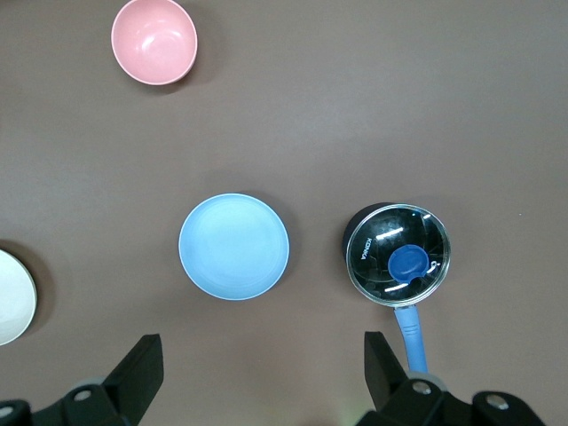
Question: So is the blue plate at (233, 245) further from the camera than 0.47 metres, would you say?
Answer: yes

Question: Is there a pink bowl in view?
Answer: Yes, there's a pink bowl near the top left.

Question: please estimate depth for the spot at (216, 265)
(Unit: meters) Round it. Just the number.
Answer: 0.65

Question: Find the distance between the spot at (490, 102) and the camera. (Unit: meters) Round it. Just the number.
Answer: 0.60

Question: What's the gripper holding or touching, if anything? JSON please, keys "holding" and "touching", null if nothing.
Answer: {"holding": null, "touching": null}

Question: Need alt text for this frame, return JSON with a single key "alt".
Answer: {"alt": "Top-down view of a pink bowl, a blue plate, a partly visible white dish and a lidded pan on a grey-brown surface, with black gripper fingers at the bottom edge."}

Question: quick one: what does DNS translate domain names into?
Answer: IP addresses

